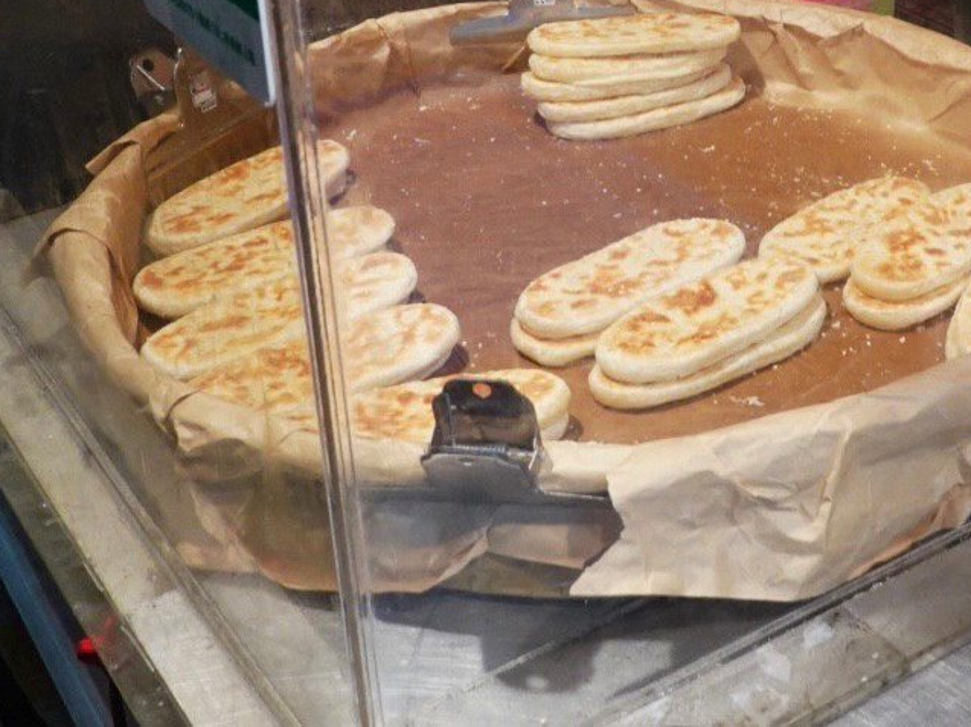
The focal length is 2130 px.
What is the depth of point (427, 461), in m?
1.209
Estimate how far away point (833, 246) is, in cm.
169.6
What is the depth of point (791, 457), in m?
1.266
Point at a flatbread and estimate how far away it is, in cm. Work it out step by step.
Position in the image: (273, 313)
Edge pixels: (145, 358), (412, 269)
Size in pixels = √((412 - 145)² + (358 - 269)²) = 281 px
Physical size ≈ 17.1 cm
Distance from the camera = focal length × physical size / size in pixels = 2130 × 17.1 / 281 = 129.6 cm
